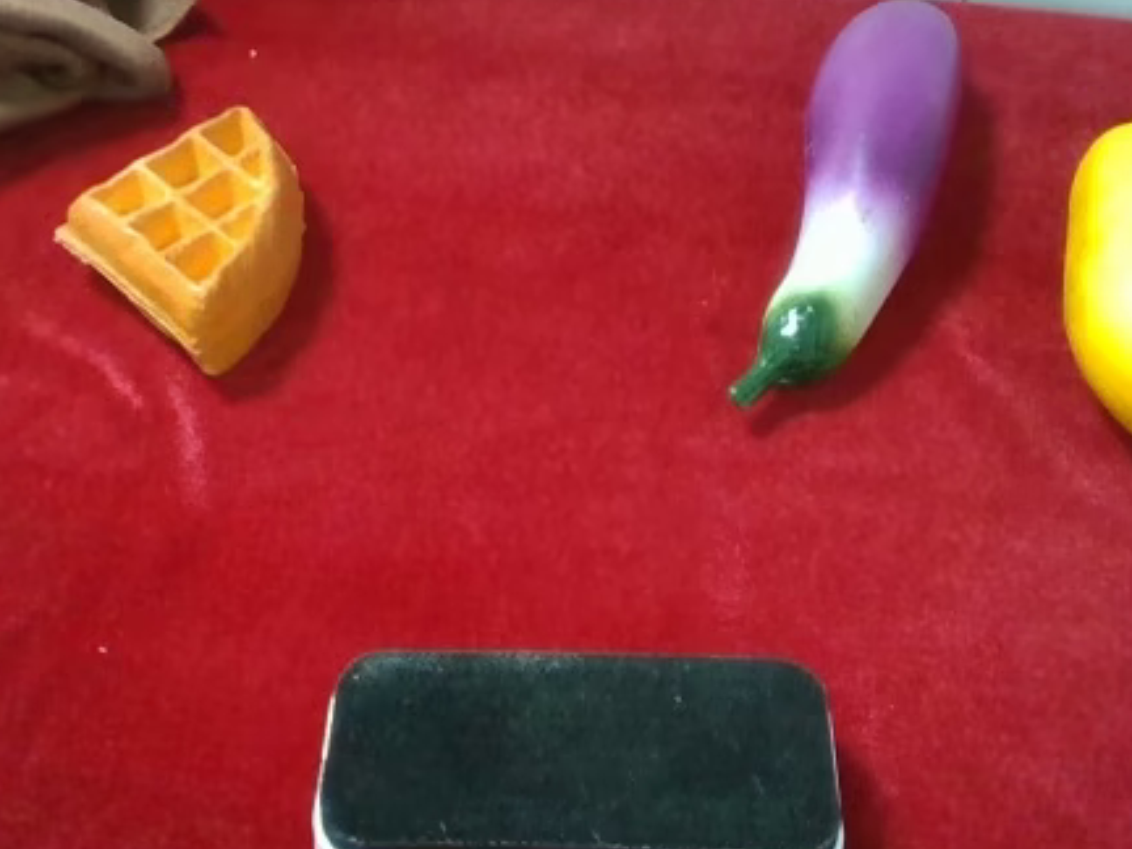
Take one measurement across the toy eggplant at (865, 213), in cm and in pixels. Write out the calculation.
Real size ≈ 4.1 cm
Endpoints: (802, 196), (924, 229)
Apparent size = √((924 − 802)² + (229 − 196)²) = 126 px
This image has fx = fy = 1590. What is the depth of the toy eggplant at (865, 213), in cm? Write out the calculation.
Distance from the camera = focal length × real size ÷ apparent size = 1590 × 4.1 ÷ 126 = 51.7 cm
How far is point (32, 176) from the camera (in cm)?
59.4
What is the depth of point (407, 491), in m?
0.487
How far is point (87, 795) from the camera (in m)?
0.424
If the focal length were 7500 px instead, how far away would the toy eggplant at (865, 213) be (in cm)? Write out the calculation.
Distance from the camera = focal length × real size ÷ apparent size = 7500 × 4.1 ÷ 126 = 244.0 cm
